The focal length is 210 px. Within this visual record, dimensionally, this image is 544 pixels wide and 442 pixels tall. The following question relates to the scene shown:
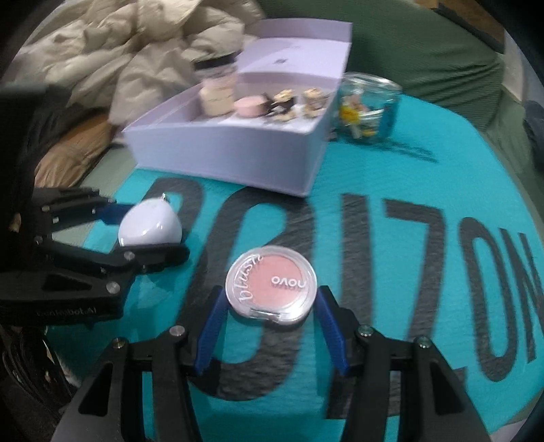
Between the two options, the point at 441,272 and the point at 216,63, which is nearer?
the point at 441,272

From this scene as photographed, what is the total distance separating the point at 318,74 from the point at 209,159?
23.3cm

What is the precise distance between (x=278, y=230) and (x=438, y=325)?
0.472 feet

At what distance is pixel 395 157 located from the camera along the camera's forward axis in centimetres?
20.5

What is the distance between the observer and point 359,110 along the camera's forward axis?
0.196 metres

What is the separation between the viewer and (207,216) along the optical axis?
17.1 cm

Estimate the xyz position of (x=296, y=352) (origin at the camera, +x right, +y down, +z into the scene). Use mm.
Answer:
(16, 68, 107)

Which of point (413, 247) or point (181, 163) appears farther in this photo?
point (181, 163)

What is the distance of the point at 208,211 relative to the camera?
174 mm

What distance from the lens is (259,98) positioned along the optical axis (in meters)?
0.267

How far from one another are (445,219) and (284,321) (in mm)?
179

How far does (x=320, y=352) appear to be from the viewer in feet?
0.348

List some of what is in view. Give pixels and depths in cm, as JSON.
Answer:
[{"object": "blush compact", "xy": [271, 285], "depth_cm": 12.1}]

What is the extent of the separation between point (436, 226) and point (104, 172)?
0.453 meters

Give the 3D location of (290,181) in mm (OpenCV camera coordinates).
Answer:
(17, -43, 162)

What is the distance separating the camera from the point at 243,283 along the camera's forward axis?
0.405 ft

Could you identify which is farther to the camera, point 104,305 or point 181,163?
point 181,163

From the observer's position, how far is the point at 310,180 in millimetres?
172
